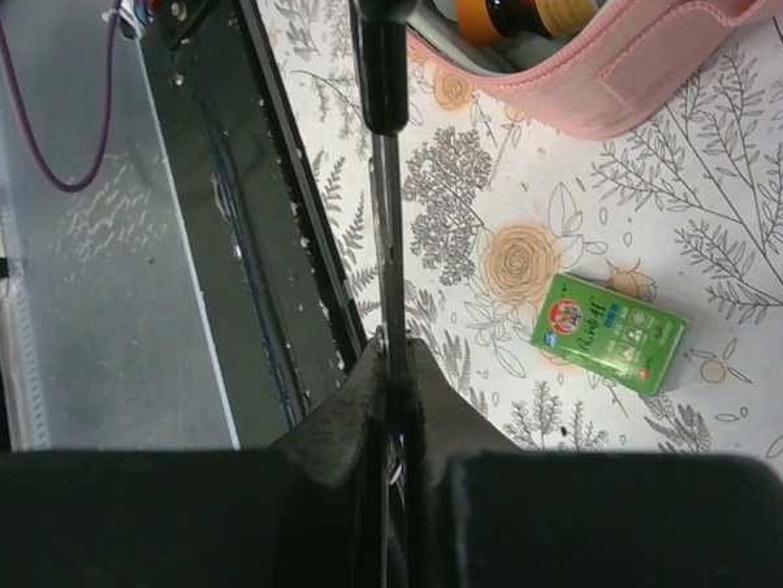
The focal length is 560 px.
1. What is the real-world size of the box at its longest?
A: 4 centimeters
B: 6 centimeters
B
